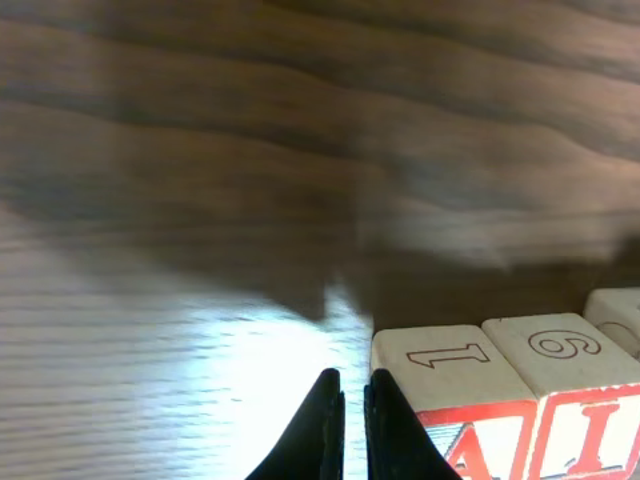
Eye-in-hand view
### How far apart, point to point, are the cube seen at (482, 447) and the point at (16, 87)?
Approx. 116 mm

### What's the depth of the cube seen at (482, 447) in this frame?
Approx. 90 mm

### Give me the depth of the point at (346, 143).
Approx. 94 mm

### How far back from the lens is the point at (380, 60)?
Approx. 89 mm

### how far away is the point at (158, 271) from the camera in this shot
Approx. 100 mm

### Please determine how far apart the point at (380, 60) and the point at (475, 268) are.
Approx. 56 mm

